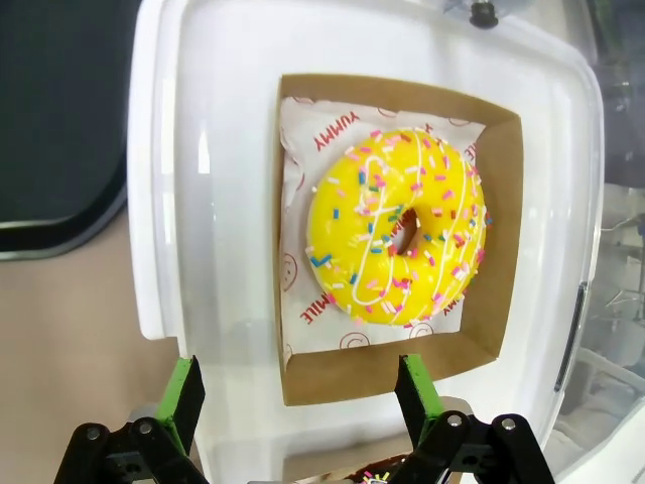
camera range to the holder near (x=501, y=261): 0.19 m
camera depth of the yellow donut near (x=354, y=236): 0.14 m
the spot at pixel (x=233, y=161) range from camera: 0.16 m
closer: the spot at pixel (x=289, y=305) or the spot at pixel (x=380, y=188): the spot at pixel (x=380, y=188)
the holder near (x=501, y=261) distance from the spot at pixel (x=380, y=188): 0.09 m
